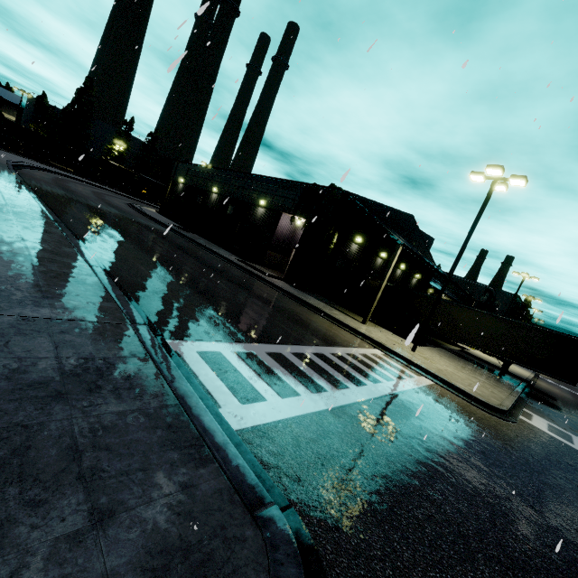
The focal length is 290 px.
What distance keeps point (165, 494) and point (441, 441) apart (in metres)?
6.60

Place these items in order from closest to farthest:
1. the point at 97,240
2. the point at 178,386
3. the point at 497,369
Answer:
the point at 178,386 < the point at 97,240 < the point at 497,369

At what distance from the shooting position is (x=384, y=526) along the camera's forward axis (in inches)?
148

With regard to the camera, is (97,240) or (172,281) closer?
(172,281)

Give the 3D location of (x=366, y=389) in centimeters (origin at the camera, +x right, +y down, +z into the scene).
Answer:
(220, 286, 822)

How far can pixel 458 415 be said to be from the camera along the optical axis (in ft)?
30.3

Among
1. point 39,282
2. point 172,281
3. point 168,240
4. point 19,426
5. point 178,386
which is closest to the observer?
point 19,426

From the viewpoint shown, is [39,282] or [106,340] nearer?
[106,340]

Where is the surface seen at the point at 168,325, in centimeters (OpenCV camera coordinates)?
(-293, 89, 704)

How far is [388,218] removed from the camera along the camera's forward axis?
26.5m

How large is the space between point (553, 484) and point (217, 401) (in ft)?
27.9

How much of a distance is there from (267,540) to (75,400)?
2618 mm

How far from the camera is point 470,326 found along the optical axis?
2120 cm

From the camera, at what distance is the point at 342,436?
17.7 feet

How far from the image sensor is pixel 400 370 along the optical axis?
11805mm

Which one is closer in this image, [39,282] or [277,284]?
[39,282]

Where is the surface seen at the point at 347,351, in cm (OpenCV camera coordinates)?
(228, 246, 1134)

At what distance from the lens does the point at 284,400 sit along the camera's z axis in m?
5.82

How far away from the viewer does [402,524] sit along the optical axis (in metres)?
3.93

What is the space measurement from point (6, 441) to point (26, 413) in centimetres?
39

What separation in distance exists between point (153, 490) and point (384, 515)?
122 inches

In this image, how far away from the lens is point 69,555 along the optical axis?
204 centimetres

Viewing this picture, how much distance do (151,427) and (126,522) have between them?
1.14 metres
